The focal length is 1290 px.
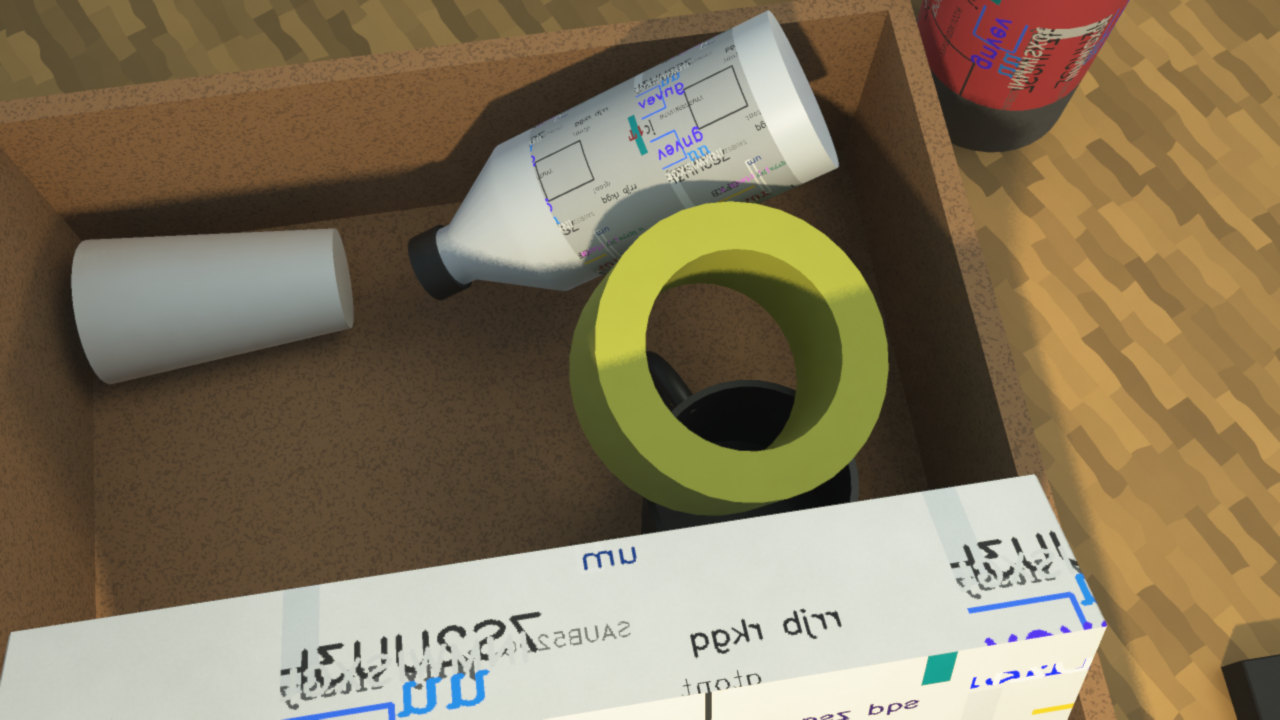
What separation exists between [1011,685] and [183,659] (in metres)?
0.234

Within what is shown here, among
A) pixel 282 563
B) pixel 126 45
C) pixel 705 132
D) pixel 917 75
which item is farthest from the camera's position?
pixel 126 45

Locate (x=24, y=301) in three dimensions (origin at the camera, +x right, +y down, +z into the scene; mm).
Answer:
(-258, -25, 543)

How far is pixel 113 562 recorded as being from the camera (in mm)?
580

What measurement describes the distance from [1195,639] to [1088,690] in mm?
157

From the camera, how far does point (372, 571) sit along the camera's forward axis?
581 millimetres

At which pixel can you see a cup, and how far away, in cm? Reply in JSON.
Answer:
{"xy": [205, 297], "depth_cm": 56.4}

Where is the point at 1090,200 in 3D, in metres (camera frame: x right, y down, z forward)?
(0.230, -0.081, 0.659)

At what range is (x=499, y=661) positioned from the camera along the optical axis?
35.4 centimetres

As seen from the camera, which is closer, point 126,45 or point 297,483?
point 297,483

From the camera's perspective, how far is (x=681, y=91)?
49.3cm

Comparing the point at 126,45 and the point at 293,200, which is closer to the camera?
the point at 293,200

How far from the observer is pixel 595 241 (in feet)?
1.685

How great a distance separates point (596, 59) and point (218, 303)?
196 mm

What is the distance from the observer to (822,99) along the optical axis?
2.014 ft

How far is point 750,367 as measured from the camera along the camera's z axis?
61.9 cm

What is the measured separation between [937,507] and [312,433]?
1.069ft

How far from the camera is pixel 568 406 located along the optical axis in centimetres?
61.1
